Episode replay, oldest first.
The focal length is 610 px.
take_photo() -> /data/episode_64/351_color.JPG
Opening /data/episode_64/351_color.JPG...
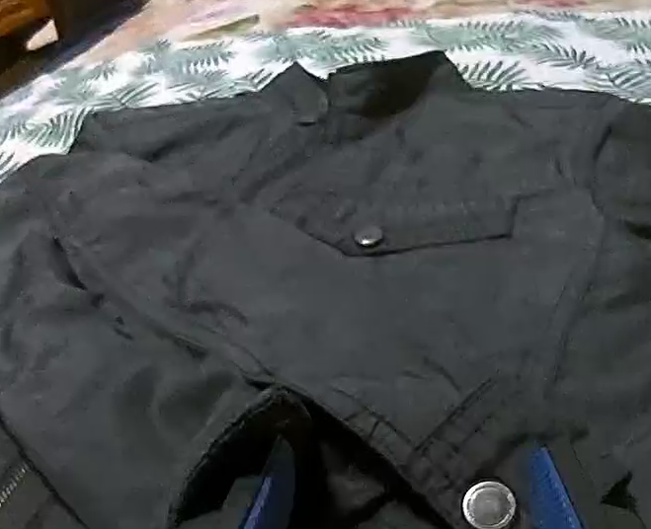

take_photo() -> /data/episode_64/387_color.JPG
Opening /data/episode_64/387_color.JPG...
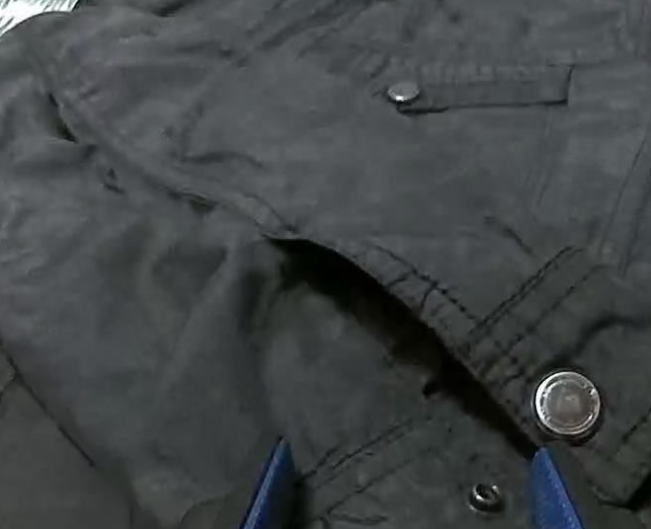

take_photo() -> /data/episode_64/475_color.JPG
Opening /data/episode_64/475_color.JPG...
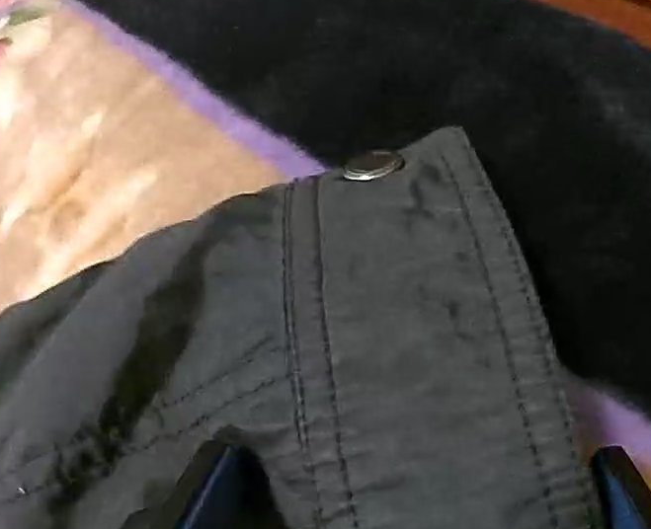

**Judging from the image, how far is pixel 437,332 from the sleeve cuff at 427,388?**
The distance is about 0.012 meters.

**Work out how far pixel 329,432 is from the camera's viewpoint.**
Approximately 0.112 meters.

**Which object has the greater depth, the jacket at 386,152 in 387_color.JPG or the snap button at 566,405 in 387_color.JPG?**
The more distant is the jacket.

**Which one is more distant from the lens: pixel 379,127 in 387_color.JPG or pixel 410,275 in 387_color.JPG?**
Pixel 379,127 in 387_color.JPG is the farther one.

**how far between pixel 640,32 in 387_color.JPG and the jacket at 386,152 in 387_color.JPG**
I'd say 0.190 meters.

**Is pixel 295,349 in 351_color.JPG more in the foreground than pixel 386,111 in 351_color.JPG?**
Yes

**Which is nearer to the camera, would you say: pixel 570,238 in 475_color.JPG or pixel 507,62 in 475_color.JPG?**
I'd say pixel 570,238 in 475_color.JPG.

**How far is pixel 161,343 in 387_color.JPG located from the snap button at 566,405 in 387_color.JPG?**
Close to 0.102 meters.

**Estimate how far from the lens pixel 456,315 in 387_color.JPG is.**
About 0.133 meters from the camera.

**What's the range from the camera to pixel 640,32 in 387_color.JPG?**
Maybe 0.268 meters.

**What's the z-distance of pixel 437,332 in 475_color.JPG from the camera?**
The camera is 0.118 meters from pixel 437,332 in 475_color.JPG.

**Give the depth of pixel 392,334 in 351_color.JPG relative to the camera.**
Around 0.243 meters.

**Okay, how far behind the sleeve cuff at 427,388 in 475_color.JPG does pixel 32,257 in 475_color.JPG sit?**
About 0.135 meters.

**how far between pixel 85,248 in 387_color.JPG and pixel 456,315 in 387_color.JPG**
0.121 meters

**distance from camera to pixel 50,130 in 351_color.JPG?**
Depth: 0.629 meters.

